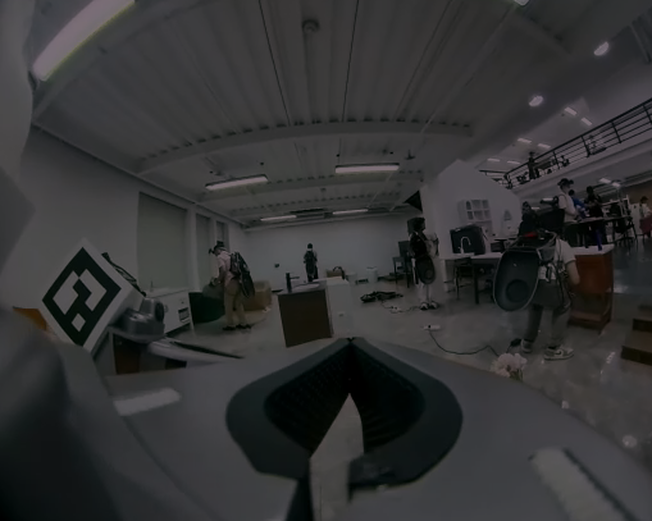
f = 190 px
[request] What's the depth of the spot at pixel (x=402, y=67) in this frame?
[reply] roughly 1.27 metres
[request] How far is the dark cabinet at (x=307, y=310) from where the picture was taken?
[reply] roughly 1.83 metres
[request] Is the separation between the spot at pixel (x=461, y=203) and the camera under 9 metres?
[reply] yep
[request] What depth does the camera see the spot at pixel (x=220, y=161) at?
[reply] roughly 2.86 metres
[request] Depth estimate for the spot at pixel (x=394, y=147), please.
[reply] roughly 2.86 metres
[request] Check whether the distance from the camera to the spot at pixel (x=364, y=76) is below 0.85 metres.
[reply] nope
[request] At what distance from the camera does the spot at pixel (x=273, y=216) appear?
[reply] roughly 4.91 metres
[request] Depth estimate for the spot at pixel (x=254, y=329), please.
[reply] roughly 3.08 metres
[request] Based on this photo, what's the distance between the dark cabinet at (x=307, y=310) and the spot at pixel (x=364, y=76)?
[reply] roughly 2.43 metres
